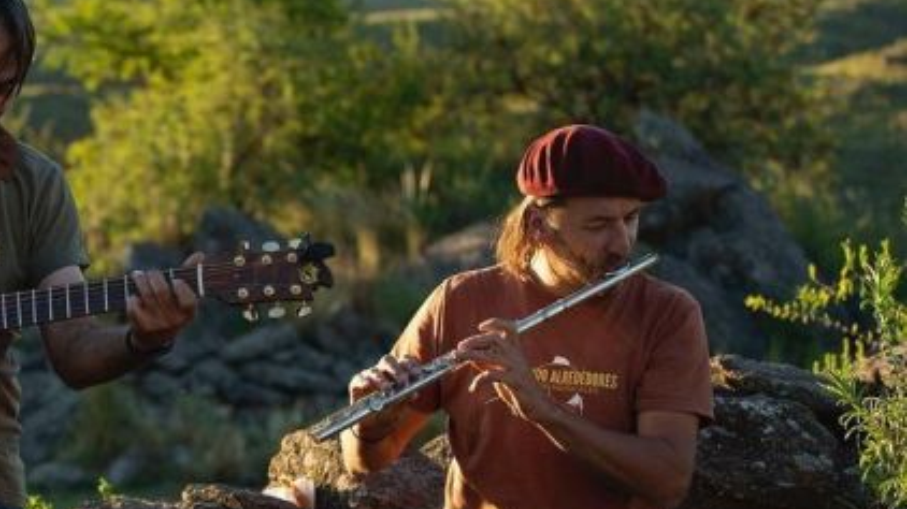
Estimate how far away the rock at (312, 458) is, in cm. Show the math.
Edge pixels: (266, 476), (359, 479)
Real size ≈ 23.1 cm
Size in the image = √((359 − 266)² + (479 − 476)²) = 93 px
Focal length ≈ 2130 px
Distance = focal length × real size ÷ size in the image = 2130 × 23.1 ÷ 93 = 529.1 cm
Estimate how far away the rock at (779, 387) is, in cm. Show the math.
Edge pixels: (712, 365), (841, 408)
Real size ≈ 33.3 cm
Size in the image = √((841 − 712)² + (408 − 365)²) = 136 px
Distance = focal length × real size ÷ size in the image = 2130 × 33.3 ÷ 136 = 521.5 cm
